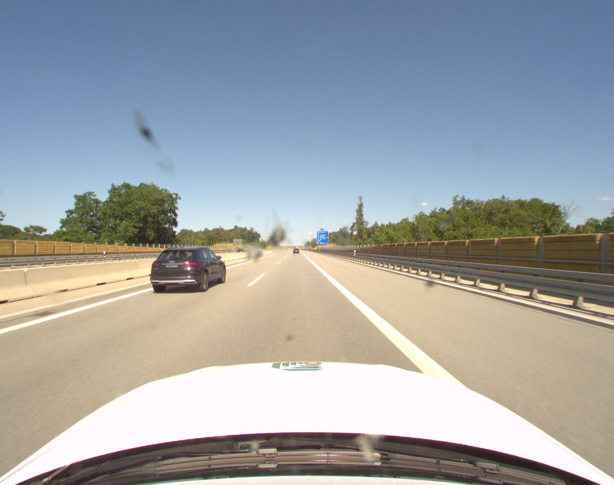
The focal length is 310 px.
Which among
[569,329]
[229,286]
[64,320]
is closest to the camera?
[569,329]

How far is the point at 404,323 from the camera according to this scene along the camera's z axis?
615cm

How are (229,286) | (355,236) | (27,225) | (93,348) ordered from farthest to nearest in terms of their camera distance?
(355,236) > (27,225) > (229,286) > (93,348)

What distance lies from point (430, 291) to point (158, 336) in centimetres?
836

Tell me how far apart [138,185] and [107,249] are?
109 feet

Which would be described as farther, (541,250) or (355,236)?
(355,236)

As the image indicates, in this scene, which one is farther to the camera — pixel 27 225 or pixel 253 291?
pixel 27 225

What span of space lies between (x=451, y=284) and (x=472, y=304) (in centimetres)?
393

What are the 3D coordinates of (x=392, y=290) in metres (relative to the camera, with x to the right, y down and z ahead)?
(2.93, 1.63, 10.70)

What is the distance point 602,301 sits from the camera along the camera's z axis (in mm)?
7930

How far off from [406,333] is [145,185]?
6947cm

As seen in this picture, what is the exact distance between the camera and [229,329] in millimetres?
5660

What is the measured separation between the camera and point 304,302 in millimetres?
8551

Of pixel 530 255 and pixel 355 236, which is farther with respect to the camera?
pixel 355 236

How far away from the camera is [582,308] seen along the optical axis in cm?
715

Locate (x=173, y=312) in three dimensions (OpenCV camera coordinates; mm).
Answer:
(-3153, 1634, 7099)

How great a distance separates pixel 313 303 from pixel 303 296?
1.27 meters

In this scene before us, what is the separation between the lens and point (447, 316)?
6.74m

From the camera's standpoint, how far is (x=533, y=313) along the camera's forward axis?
276 inches

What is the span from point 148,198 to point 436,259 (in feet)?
166

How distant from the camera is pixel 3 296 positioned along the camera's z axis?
7.42m

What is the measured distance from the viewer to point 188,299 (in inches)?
355

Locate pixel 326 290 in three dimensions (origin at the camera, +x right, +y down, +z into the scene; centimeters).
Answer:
(69, 167, 1095)
